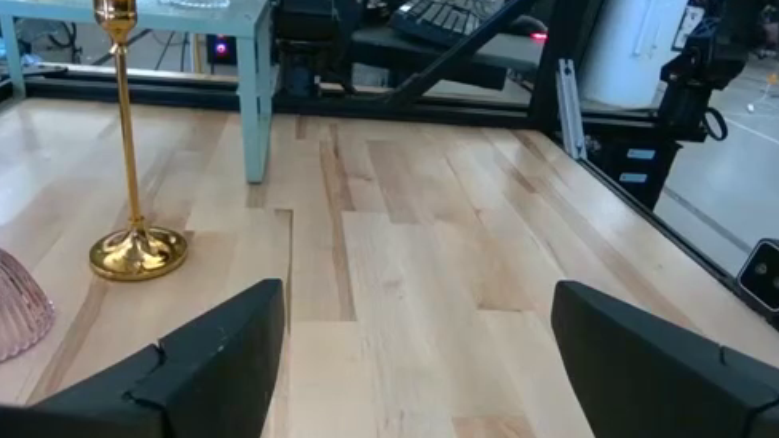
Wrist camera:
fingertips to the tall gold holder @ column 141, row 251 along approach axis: 22.8 cm
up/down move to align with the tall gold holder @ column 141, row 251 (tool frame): down 9.3 cm
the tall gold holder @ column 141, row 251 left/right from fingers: left 17.2 cm
